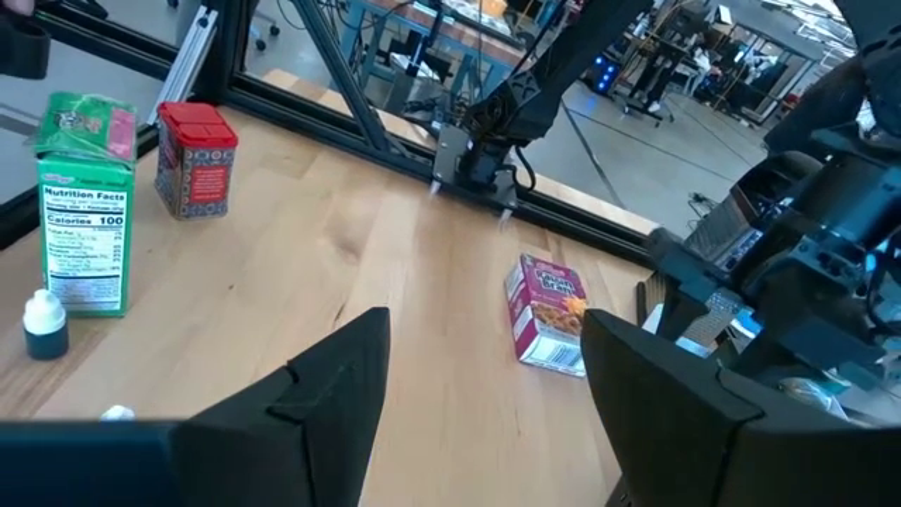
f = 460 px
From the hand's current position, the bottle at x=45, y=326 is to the left.
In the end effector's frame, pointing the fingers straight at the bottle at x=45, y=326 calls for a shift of 23.9 centimetres to the left and 7.5 centimetres down.
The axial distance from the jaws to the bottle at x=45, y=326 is 12.9 centimetres.
